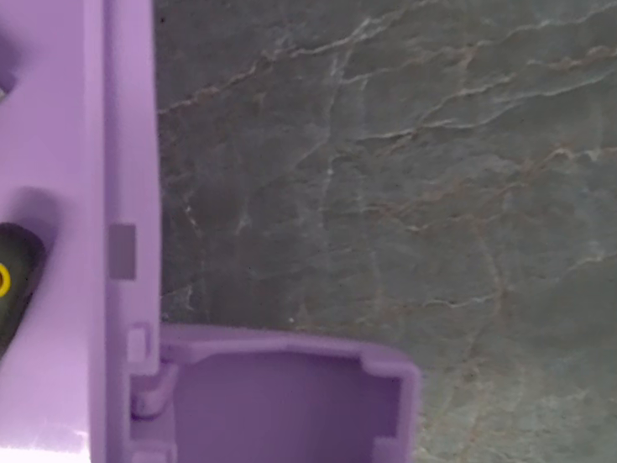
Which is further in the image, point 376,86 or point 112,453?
point 376,86

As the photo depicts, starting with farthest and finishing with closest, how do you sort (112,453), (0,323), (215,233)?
(215,233) > (0,323) > (112,453)

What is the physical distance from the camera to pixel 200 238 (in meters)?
0.142

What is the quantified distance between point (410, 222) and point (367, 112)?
0.088 feet

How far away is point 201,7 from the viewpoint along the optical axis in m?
0.137

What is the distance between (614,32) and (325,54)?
0.203 feet

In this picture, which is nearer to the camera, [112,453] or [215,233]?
[112,453]

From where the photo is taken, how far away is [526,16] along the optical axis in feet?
0.501

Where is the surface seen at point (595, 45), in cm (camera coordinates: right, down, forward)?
(5.9, -3.7, 15.6)

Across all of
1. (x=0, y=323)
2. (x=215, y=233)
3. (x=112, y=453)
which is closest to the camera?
(x=112, y=453)

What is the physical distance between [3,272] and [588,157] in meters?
0.135

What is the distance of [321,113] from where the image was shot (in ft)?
0.476

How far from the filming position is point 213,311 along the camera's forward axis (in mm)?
144

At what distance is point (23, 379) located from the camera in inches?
4.97

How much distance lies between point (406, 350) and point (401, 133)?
0.163 ft

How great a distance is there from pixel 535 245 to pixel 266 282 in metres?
0.062

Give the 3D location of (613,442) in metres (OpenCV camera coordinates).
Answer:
(0.070, 0.049, 0.167)

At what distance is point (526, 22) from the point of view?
0.501 feet

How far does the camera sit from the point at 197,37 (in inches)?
5.41

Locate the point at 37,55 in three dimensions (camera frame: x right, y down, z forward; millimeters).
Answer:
(-61, -38, 120)

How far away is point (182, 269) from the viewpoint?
14.1cm
